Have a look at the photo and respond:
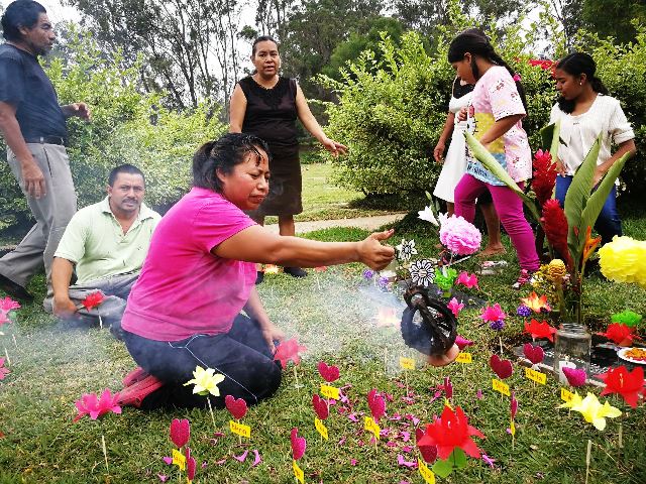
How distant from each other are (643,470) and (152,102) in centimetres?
538

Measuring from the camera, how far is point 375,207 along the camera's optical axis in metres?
8.95

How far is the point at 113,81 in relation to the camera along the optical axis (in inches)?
200

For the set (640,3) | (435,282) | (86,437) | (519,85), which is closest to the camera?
(86,437)

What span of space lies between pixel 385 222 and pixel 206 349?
16.9 ft

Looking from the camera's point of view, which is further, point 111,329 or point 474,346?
point 111,329

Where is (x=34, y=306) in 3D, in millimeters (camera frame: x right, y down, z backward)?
(-2291, 510, -3953)

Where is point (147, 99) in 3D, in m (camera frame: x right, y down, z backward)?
(-1.91, -1.56, -5.41)

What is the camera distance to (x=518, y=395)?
2055mm

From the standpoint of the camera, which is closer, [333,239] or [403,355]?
[403,355]

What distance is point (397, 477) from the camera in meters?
1.65

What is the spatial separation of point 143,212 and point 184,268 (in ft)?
5.33

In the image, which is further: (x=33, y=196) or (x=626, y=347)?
(x=33, y=196)

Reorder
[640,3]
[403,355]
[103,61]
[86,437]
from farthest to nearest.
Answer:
[640,3] → [103,61] → [403,355] → [86,437]

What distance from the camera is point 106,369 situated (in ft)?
8.84

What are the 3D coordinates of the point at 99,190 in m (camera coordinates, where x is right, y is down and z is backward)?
(-2.19, -0.51, -4.86)

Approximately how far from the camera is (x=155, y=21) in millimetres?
16203

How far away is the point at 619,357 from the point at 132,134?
4634 millimetres

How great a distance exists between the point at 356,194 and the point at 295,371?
28.8 feet

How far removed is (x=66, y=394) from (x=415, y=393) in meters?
1.68

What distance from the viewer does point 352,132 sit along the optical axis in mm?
5797

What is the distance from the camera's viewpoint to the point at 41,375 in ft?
8.83

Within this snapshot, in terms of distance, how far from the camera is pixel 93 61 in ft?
16.4
